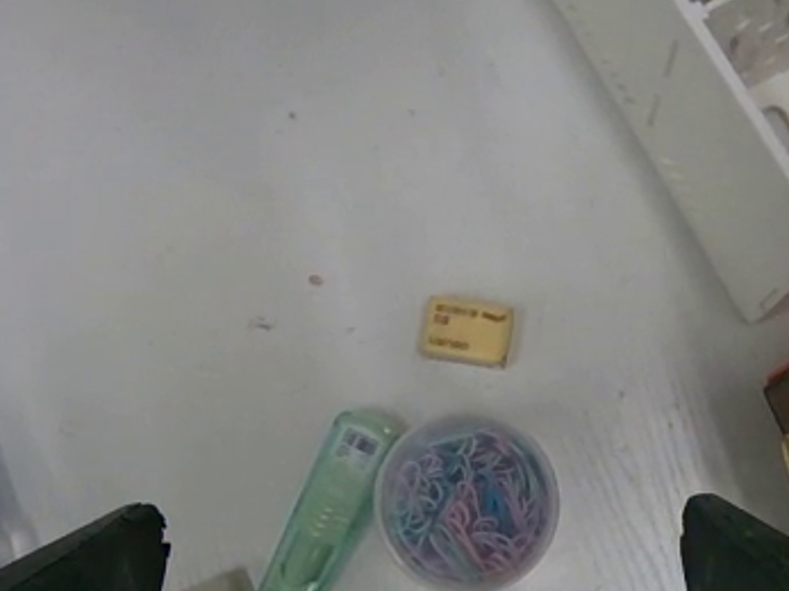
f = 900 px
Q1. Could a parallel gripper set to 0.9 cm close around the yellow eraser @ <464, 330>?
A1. No.

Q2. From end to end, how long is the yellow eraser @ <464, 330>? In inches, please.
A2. 1.3 in.

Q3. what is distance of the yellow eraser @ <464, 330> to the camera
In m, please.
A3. 0.337 m.

